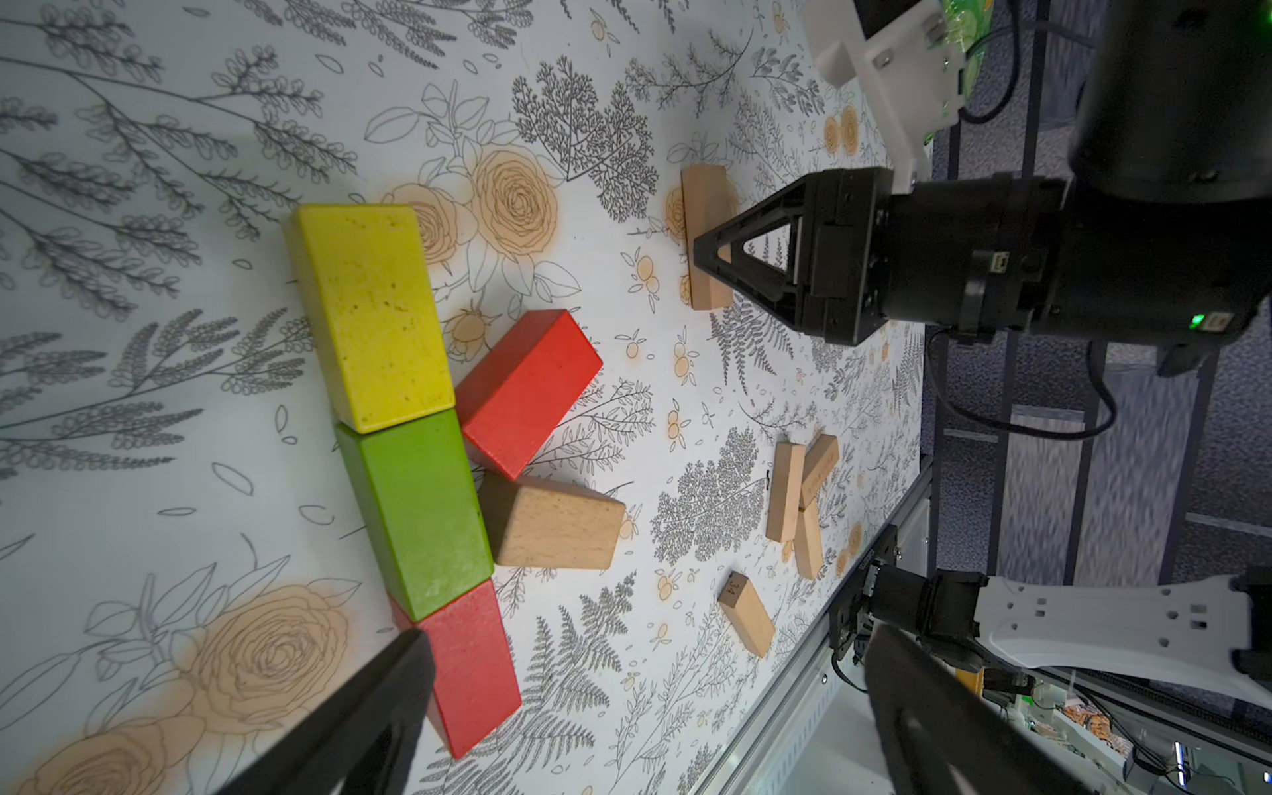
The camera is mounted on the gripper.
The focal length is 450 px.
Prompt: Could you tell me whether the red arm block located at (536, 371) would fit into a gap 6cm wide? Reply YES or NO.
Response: YES.

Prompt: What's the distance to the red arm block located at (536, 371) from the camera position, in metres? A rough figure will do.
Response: Looks like 0.17m.

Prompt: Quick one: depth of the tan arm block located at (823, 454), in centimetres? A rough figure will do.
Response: I'd estimate 40cm.

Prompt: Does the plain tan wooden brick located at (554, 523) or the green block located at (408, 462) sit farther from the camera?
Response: It would be the plain tan wooden brick.

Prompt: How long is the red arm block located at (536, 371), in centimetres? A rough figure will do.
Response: 6cm, roughly.

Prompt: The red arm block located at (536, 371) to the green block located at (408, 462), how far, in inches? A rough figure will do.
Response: Somewhere around 2in.

